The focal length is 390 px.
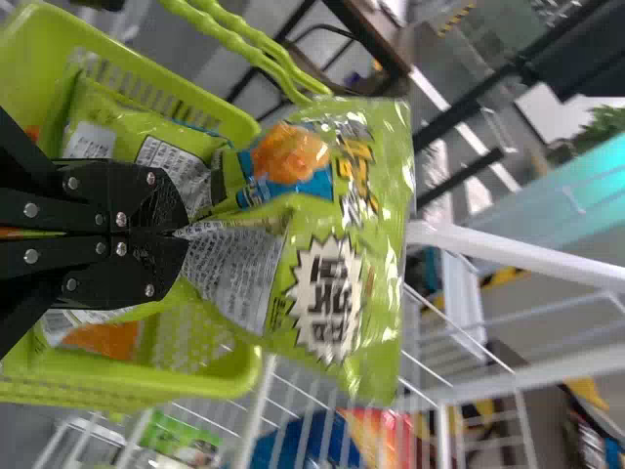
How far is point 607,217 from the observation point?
1.576m

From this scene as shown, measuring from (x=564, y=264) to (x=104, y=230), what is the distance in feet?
1.010

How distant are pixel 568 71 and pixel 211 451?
1.642m

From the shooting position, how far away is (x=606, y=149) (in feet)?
6.138

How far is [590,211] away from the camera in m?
1.626

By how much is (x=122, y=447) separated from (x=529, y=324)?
1547mm

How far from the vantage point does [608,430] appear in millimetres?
1136

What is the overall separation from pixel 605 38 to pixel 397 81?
0.824 m

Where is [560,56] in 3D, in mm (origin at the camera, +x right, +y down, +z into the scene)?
(887, -644, 1390)

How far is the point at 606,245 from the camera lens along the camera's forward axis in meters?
1.523

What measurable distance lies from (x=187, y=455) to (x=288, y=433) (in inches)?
14.74

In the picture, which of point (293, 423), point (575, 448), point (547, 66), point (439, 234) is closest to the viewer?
point (439, 234)

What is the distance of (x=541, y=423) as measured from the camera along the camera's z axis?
3.387 feet

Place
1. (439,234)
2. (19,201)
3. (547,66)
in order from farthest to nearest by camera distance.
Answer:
(547,66), (439,234), (19,201)

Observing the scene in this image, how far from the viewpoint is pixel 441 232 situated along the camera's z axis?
0.296 meters

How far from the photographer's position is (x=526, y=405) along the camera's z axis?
1.031m

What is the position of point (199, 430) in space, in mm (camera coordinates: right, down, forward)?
(-225, 382, 734)

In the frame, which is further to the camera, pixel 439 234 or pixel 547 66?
pixel 547 66

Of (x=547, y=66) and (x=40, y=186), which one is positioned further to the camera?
(x=547, y=66)

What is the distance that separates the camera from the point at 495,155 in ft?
5.667

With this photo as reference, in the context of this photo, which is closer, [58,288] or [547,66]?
[58,288]

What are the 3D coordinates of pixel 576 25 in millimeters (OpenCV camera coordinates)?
(918, -732, 1349)

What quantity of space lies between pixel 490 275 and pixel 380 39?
1353 millimetres
